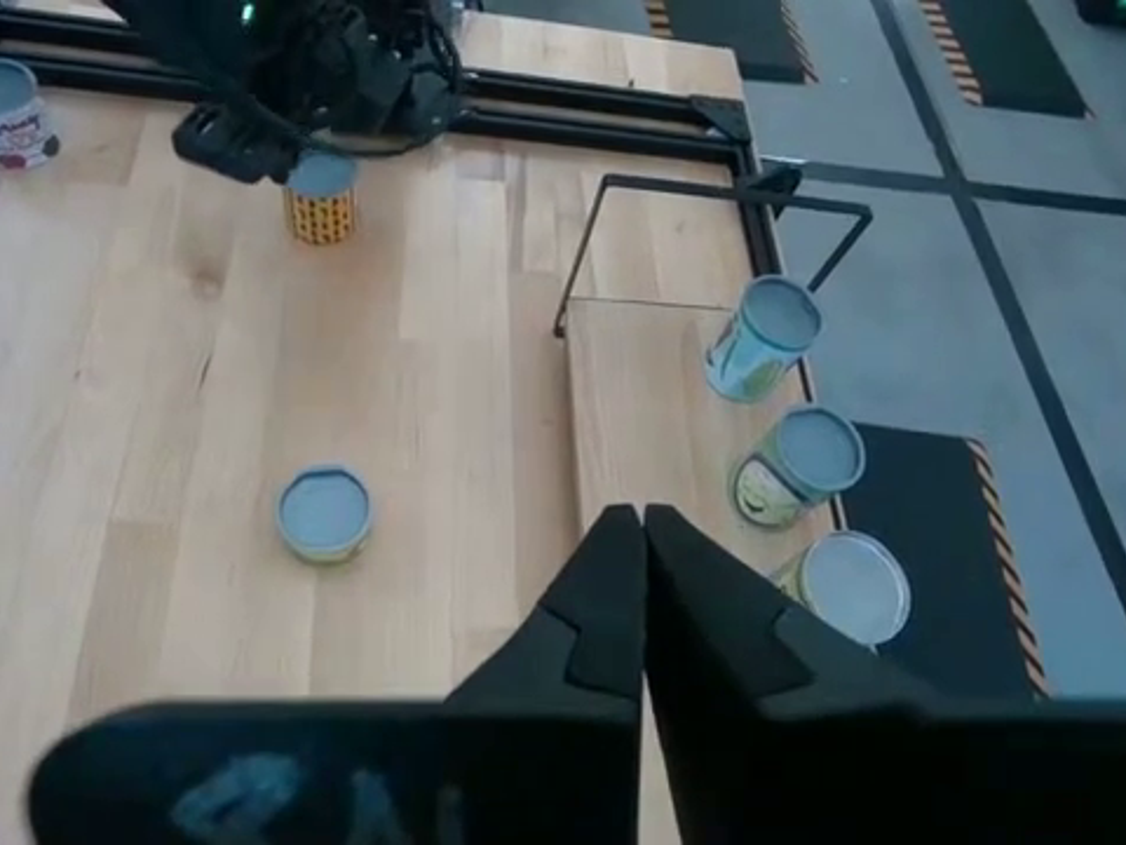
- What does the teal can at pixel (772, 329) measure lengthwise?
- about 10.0 cm
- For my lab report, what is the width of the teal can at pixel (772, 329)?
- about 5.6 cm
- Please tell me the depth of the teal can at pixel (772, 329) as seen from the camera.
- about 55.5 cm
